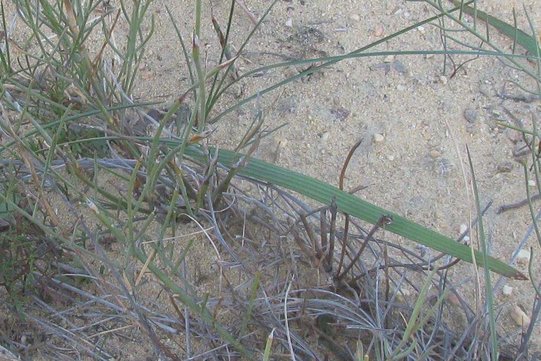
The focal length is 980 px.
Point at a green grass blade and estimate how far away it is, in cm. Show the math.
Pixel: (352, 206)
Opposite edges: (186, 146), (524, 277)
Span in the image = sqrt((524 - 186)^2 + (277 - 146)^2) = 362 px
Physical span: about 18.0 cm
Distance from the camera = focal length * physical span / span in the image = 980 * 18.0 / 362 = 48.7 cm
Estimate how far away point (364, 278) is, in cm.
48.4
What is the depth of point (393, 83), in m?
0.565
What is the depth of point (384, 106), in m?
0.558
